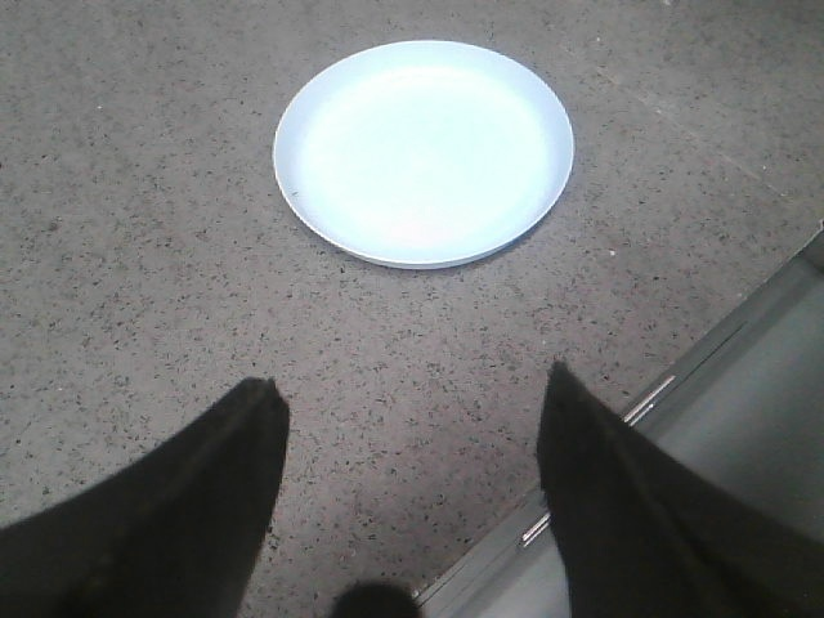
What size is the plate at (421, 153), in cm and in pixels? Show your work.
Real span ≈ 18.2 cm
Opposite edges: (273, 155), (572, 155)
Span in the image = 572 - 273 = 299 px
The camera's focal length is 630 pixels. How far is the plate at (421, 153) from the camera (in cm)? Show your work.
Depth = focal length × real span / span in the image = 630 × 18.2 / 299 = 38.3 cm
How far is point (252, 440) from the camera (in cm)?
10.2
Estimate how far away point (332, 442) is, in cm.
31.1
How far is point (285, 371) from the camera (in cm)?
33.2
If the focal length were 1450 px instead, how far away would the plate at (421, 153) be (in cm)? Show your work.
Depth = focal length × real span / span in the image = 1450 × 18.2 / 299 = 88.3 cm
